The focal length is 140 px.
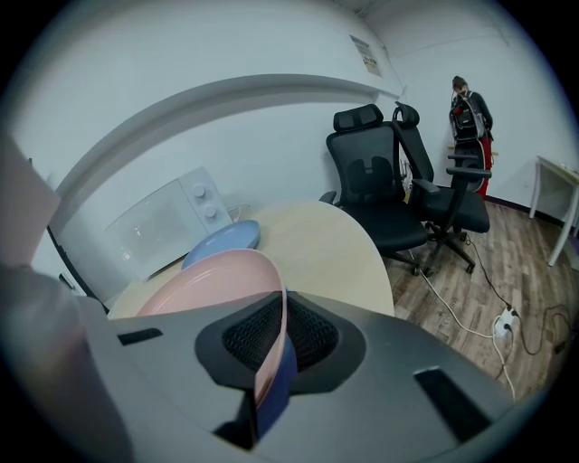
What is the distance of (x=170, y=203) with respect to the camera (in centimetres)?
36.1

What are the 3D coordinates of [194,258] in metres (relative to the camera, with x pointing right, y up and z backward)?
(-0.279, -0.092, -0.363)

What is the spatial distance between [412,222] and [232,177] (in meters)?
1.101

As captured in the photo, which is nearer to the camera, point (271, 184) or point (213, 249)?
point (213, 249)

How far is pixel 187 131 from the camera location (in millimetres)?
598

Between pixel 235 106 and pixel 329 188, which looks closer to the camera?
pixel 235 106

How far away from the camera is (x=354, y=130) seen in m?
0.790

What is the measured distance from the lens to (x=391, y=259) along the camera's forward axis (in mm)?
918

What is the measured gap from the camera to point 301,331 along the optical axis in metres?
0.084

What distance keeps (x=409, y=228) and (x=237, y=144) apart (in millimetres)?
1106

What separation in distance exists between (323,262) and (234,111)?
3.257 feet

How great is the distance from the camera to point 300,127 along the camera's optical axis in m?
0.882

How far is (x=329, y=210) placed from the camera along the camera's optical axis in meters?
0.379

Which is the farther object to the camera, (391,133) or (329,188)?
(329,188)

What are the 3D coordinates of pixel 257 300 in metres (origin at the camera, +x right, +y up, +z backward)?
(-0.022, -0.054, -0.092)

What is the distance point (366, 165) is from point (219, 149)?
97.5 cm

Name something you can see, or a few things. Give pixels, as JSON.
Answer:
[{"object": "pink plate", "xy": [217, 276]}]

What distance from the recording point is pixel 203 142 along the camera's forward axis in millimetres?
658
